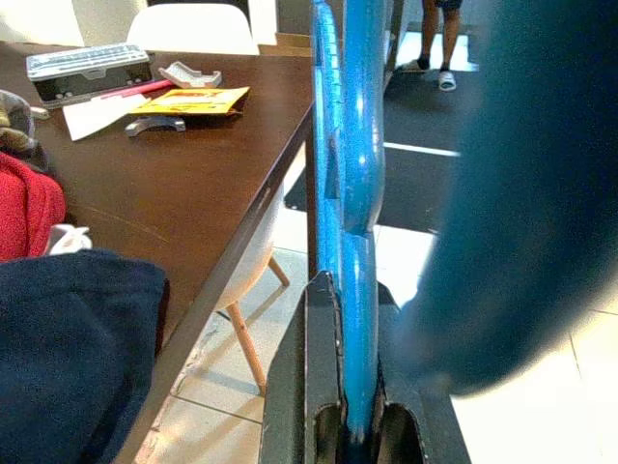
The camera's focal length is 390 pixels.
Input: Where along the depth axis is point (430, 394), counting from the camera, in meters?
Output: 0.067
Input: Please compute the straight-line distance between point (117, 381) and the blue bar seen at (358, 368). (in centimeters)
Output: 18.2
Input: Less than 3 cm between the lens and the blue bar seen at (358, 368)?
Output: no
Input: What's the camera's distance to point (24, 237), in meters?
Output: 0.256
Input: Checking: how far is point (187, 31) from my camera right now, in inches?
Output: 34.7
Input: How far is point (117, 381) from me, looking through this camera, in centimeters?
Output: 20.2
